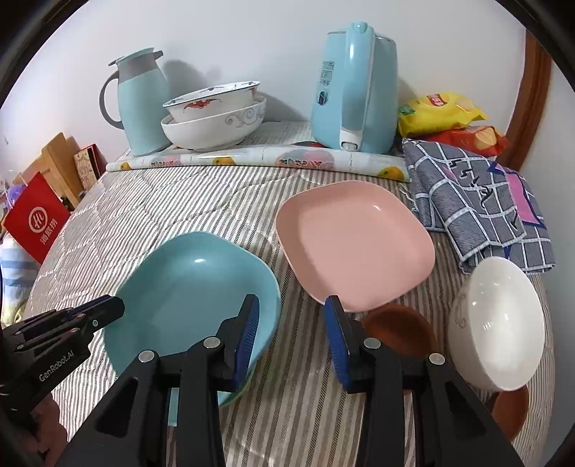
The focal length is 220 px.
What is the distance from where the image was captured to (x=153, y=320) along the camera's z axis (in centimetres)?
16.8

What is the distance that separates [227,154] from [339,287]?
24.6cm

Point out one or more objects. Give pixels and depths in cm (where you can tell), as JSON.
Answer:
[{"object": "pink plate", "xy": [352, 248], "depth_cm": 22.2}, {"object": "white bowl", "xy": [500, 320]}]

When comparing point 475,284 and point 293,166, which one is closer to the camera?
point 475,284

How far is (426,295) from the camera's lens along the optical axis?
18.5cm

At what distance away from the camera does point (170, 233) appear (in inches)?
9.61

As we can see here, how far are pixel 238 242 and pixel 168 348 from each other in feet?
0.426

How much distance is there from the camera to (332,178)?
0.954ft

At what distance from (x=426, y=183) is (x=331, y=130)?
6.30 inches

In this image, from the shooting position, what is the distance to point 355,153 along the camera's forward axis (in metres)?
0.277

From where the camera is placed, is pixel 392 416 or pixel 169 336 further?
pixel 169 336

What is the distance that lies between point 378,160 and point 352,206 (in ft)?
0.285

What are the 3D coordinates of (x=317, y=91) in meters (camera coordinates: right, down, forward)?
(0.039, -0.235, 0.279)

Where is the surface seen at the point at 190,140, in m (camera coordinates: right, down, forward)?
(-0.158, -0.162, 0.292)

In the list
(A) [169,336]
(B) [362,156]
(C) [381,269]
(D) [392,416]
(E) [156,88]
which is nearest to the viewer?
(D) [392,416]

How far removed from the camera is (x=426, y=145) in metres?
0.231

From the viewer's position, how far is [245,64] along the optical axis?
33.4cm

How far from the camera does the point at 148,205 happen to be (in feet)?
0.921
